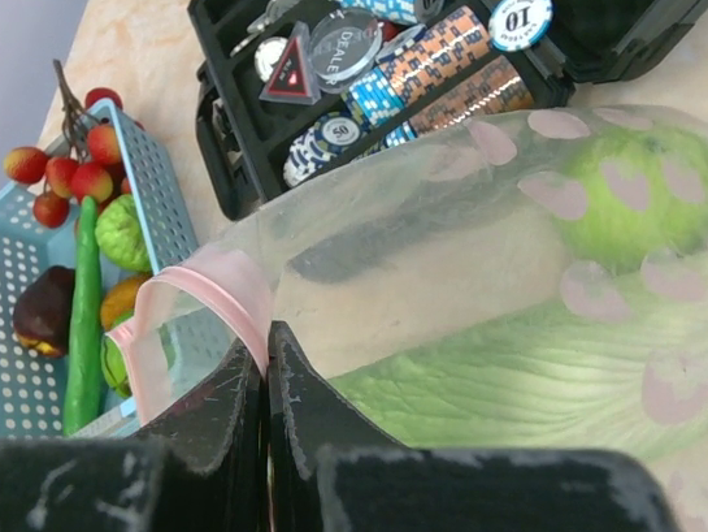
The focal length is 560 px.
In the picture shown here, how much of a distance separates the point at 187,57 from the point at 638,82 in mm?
432

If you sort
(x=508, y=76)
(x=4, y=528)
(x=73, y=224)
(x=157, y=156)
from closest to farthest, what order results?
(x=4, y=528) → (x=508, y=76) → (x=157, y=156) → (x=73, y=224)

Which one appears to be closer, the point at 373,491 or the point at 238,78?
the point at 373,491

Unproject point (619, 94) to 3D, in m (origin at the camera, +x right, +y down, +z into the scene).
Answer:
(0.171, -0.112, 0.386)

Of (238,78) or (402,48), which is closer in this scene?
(402,48)

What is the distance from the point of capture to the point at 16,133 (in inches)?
28.07

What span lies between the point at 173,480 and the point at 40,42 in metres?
0.88

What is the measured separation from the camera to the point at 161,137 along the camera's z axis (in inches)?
22.55

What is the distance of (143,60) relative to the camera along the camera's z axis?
0.62 meters

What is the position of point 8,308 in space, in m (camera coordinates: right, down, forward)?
(-0.336, 0.042, 0.507)

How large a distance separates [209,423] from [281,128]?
0.39 m

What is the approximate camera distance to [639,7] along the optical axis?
1.062ft

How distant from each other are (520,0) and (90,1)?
24.16 inches

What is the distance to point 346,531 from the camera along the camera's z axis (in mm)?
32

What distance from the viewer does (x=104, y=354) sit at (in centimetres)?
41.2

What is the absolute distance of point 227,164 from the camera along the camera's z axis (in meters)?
0.50

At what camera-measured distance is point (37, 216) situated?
1.756ft

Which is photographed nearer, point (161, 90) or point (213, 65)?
point (213, 65)

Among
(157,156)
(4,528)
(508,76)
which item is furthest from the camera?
(157,156)

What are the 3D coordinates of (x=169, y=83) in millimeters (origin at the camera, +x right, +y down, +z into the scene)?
(-202, -200, 591)

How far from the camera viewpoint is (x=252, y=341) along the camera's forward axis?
0.388 feet

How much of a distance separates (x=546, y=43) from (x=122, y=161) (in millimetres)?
369

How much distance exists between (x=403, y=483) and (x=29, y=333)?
54.4cm
